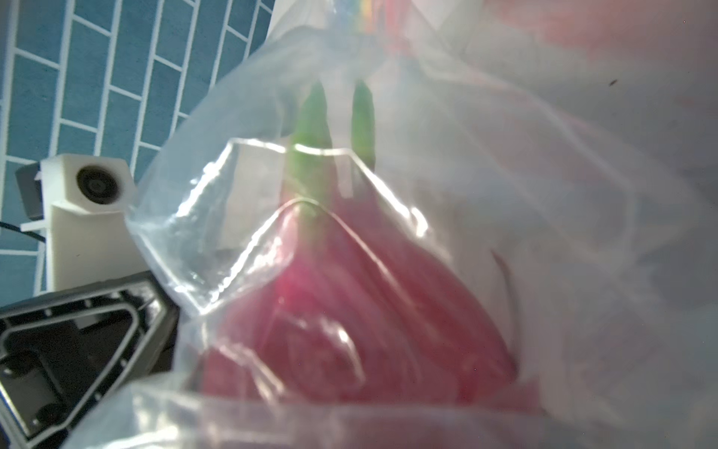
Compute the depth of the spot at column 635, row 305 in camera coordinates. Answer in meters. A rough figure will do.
0.10 meters
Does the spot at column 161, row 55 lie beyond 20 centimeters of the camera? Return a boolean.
true
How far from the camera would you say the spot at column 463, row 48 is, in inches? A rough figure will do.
7 inches
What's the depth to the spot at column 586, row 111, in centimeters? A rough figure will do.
12 centimeters
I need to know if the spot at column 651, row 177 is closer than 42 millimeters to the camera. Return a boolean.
false
